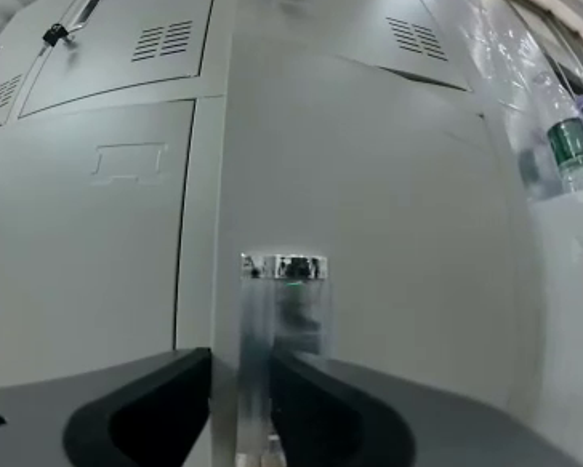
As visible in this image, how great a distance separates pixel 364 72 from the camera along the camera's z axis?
0.208m

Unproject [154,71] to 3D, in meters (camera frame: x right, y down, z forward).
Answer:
(-0.133, -0.171, 0.194)

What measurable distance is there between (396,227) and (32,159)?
1.127 feet

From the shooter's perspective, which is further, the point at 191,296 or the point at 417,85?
the point at 417,85

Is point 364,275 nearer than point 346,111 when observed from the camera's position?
Yes

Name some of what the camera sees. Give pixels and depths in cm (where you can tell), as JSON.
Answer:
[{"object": "chrome handle", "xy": [282, 320]}, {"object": "door", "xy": [396, 256], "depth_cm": 17.3}]

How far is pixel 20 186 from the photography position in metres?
0.144

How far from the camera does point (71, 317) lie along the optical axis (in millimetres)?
133

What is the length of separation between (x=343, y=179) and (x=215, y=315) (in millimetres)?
134

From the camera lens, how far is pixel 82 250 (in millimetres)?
145

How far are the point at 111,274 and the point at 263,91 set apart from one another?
0.648ft

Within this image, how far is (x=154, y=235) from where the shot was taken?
0.157 metres

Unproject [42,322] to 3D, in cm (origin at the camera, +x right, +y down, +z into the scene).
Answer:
(-19.9, 7.6, 12.6)

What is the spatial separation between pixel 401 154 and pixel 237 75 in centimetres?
15.9

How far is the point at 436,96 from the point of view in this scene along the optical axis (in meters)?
0.213

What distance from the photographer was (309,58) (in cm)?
20.3

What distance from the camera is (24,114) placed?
17.1cm

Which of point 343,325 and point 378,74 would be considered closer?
point 343,325
